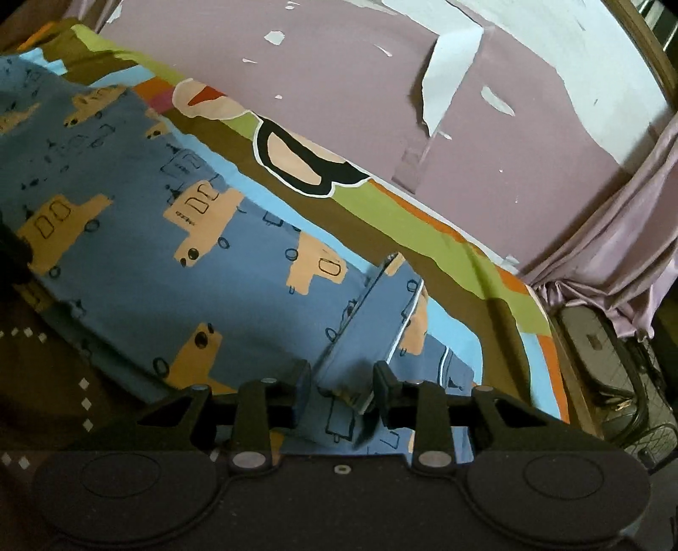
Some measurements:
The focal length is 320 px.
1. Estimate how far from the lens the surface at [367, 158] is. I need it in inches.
About 17.7 in
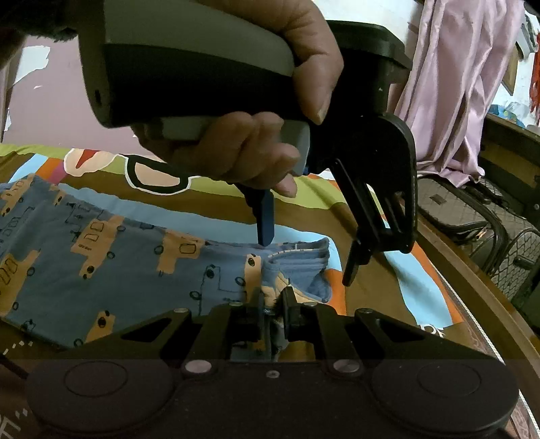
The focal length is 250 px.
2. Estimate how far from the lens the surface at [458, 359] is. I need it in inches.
About 1.9 in
